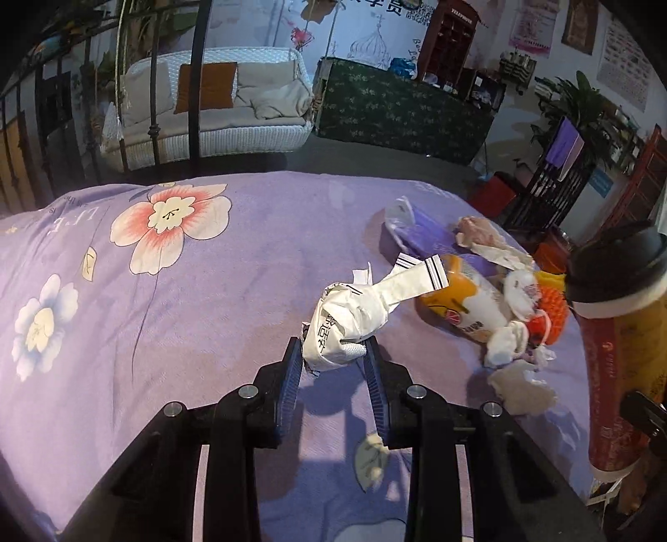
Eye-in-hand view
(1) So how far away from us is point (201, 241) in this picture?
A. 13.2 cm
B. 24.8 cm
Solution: B.
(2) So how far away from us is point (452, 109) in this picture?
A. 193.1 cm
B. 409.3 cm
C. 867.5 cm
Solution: A.
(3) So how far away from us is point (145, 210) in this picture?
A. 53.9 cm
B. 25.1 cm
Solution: B.
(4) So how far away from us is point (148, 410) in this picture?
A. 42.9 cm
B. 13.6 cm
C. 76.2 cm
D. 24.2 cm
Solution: B.
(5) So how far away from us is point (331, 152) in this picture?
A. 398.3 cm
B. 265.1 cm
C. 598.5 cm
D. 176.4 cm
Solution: D.
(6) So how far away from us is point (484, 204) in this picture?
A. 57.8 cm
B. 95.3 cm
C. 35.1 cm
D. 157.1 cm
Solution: D.
